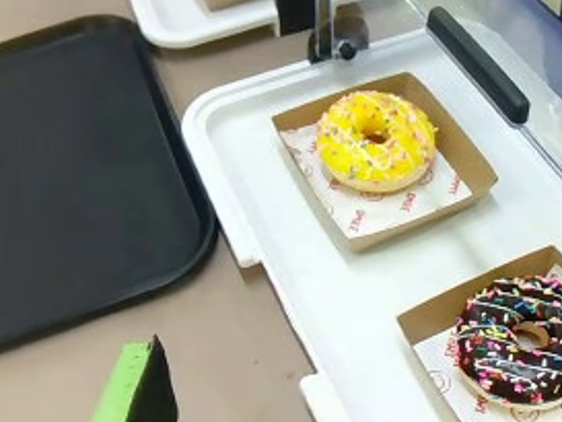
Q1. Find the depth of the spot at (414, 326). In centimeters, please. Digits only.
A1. 48.7

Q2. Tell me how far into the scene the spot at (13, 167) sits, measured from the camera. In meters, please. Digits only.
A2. 0.634

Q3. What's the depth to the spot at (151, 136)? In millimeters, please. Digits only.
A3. 643

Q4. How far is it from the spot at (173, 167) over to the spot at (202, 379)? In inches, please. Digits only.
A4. 7.6

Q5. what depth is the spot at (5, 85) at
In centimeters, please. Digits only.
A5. 70.3

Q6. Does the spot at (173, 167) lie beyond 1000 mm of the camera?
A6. No

